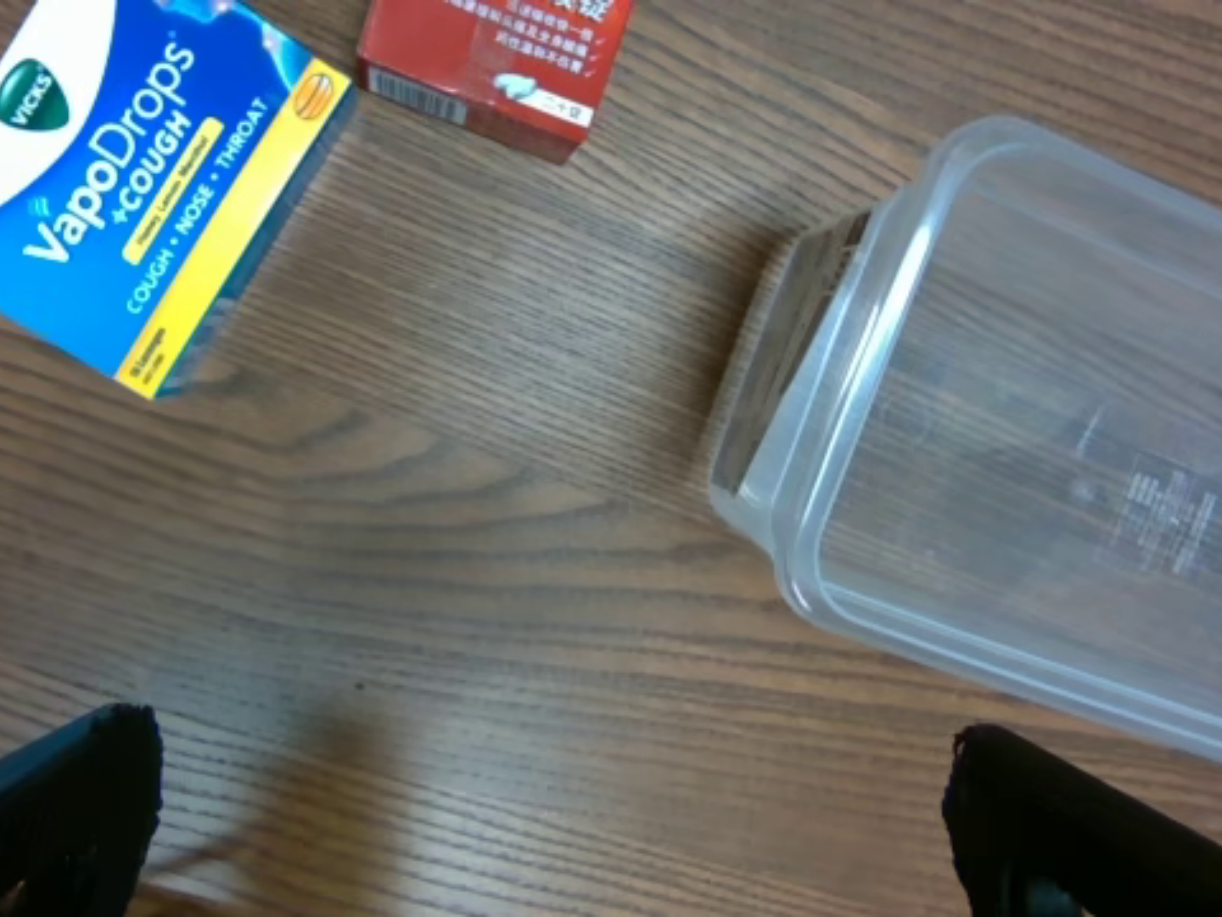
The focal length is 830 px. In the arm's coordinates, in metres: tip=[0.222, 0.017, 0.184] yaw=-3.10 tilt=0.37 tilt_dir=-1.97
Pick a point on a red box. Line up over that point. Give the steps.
Red box: at (500, 64)
Going straight down, the gripper lands at: (457, 488)
Offset right in the picture ≈ 0.011 m
Offset up in the picture ≈ 0.132 m
Picture right, in the arm's axes = (cos(yaw), sin(yaw)) = (cos(-3.10), sin(-3.10)) = (-0.999, -0.042)
Picture up, in the arm's axes = (-sin(yaw), cos(yaw)) = (0.042, -0.999)
Move = offset right × picture right + offset up × picture up = 0.011 × (-0.999, -0.042) + 0.132 × (0.042, -0.999) = (-0.005, -0.132) m
Target = tip + move = (0.222, 0.017) + (-0.005, -0.132) = (0.217, -0.115) m
Length of the move = √((-0.005)² + (-0.132)²) = 0.132 m
Lined up before the move (within 0.02 m)? 0.132 ≥ 0.02, so no
